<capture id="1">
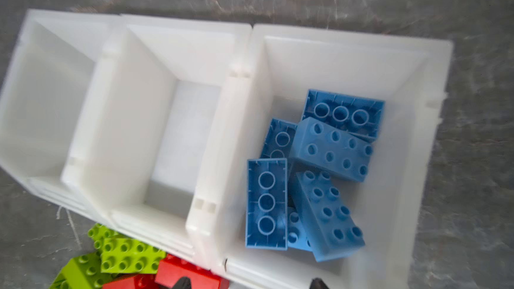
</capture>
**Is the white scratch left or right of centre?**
left

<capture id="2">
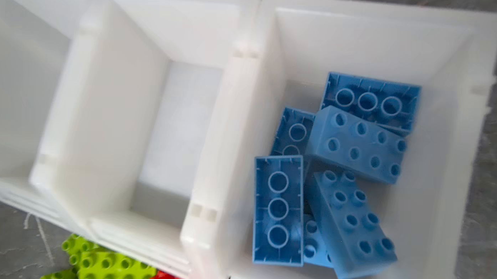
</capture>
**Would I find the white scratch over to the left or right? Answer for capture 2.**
left

